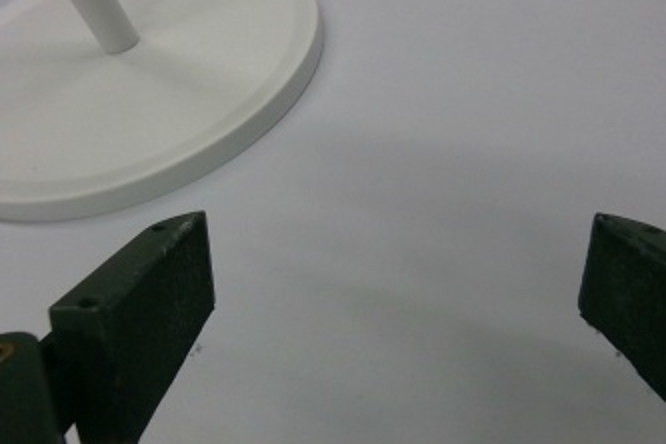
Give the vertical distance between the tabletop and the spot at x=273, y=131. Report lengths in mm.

0 mm

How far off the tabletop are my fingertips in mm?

32 mm

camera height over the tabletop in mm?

127 mm

